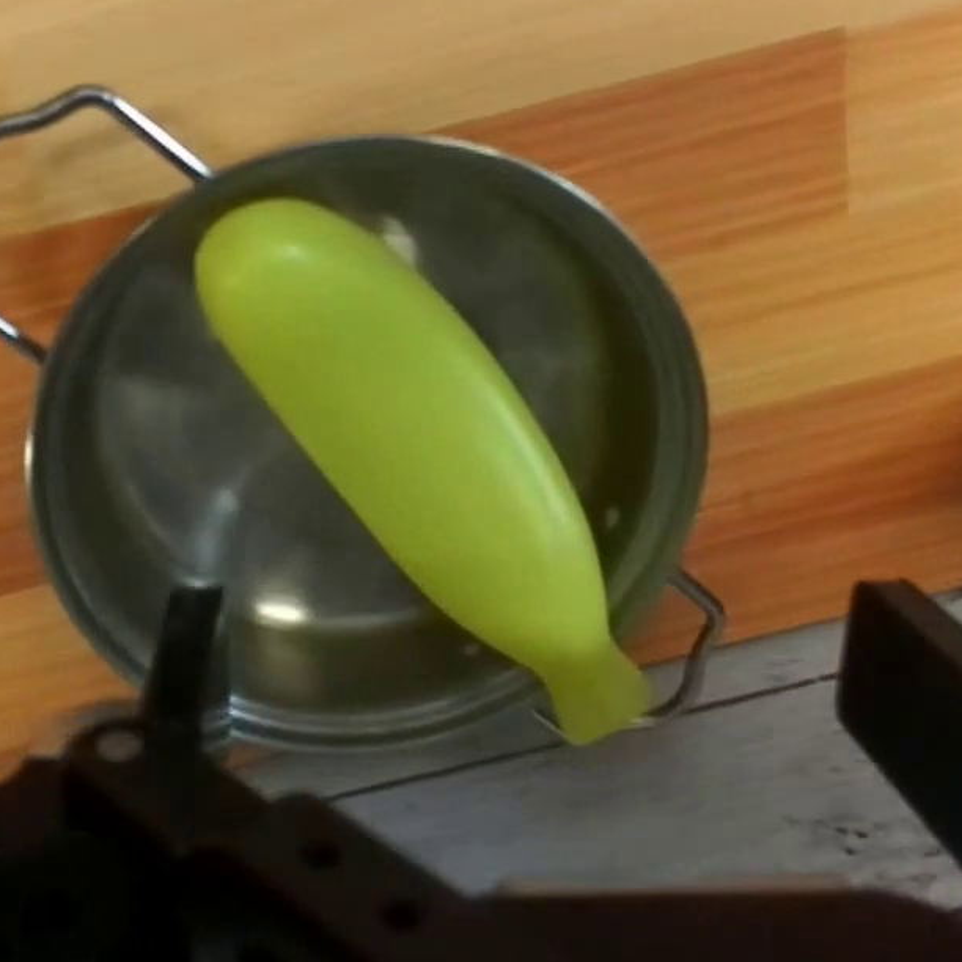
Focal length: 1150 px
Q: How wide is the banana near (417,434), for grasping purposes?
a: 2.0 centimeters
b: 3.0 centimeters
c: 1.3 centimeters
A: b
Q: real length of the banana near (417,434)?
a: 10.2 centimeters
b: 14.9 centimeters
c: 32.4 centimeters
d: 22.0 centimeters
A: a
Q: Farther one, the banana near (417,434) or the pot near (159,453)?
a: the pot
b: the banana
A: a
